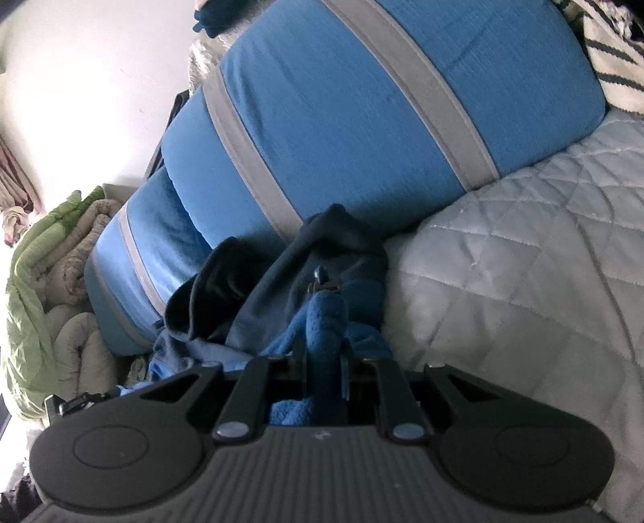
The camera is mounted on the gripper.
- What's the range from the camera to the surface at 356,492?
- 4 centimeters.
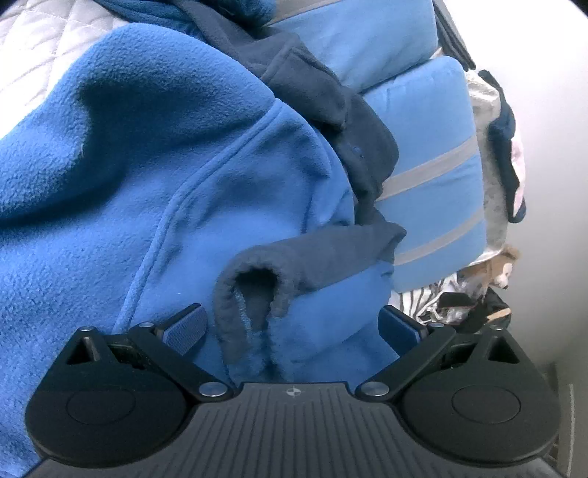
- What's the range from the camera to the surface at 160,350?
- 7 centimeters.
